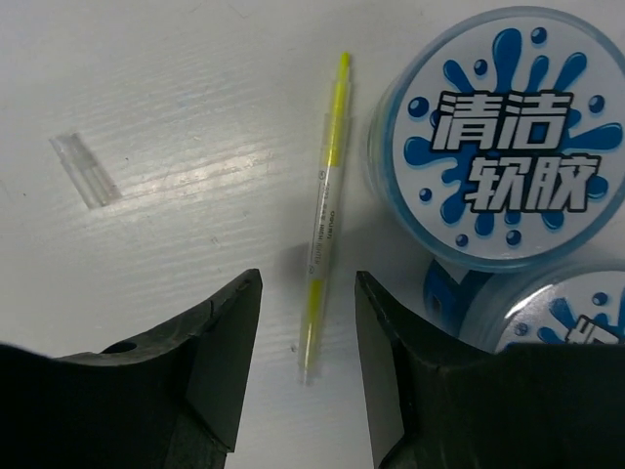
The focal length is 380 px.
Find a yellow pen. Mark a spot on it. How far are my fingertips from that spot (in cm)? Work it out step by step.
Where the fingertips would meet: pixel (305, 281), depth ≈ 14.9 cm
Yellow pen: pixel (337, 121), depth ≈ 15.7 cm
Ahead = object depth − fingertip depth = 15.7 − 14.9 = 0.8 cm
Right of the fingertips ≈ 1.3 cm
Down from the fingertips ≈ -6.4 cm
Distance = √(ahead² + right² + down²) = √(0.8² + 1.3² + (-6.4)²) = 6.6 cm
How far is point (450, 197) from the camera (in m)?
0.10
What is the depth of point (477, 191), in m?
0.09
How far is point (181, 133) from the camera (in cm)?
16.2
